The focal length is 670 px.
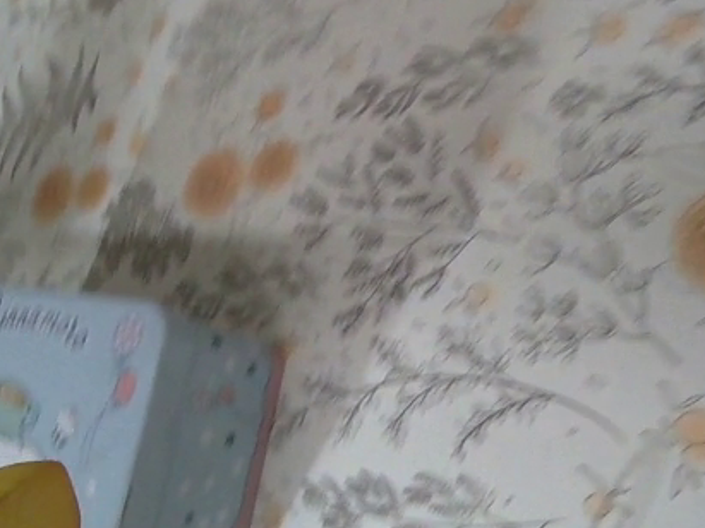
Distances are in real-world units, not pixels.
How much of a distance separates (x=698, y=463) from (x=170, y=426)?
18.6 cm

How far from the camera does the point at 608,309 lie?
0.791 ft

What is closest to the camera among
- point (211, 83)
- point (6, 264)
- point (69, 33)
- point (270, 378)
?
point (270, 378)

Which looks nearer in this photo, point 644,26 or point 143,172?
point 644,26

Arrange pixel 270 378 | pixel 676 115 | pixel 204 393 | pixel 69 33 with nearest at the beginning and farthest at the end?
pixel 676 115 < pixel 204 393 < pixel 270 378 < pixel 69 33

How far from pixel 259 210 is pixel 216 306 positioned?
0.054 metres

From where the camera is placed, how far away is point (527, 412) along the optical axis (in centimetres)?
24.8

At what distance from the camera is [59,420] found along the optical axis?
271 millimetres

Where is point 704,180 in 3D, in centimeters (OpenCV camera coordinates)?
(12.8, -3.0, 23.4)

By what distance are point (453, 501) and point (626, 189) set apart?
5.34 inches

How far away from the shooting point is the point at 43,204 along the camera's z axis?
458 millimetres

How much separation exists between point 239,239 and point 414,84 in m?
0.119

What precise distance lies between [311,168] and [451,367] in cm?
12.8

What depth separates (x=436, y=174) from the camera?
0.974 feet

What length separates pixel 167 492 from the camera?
0.258 m

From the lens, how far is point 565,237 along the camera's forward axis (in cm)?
25.7

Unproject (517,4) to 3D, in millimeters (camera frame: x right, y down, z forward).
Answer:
(76, -119, 298)

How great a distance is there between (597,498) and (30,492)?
0.193 m

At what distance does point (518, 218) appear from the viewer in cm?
27.0

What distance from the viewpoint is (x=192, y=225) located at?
0.373 meters

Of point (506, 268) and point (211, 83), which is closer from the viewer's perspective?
point (506, 268)

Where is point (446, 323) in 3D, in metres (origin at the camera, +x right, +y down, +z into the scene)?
(0.039, 0.024, 0.275)

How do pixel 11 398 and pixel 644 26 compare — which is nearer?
pixel 644 26
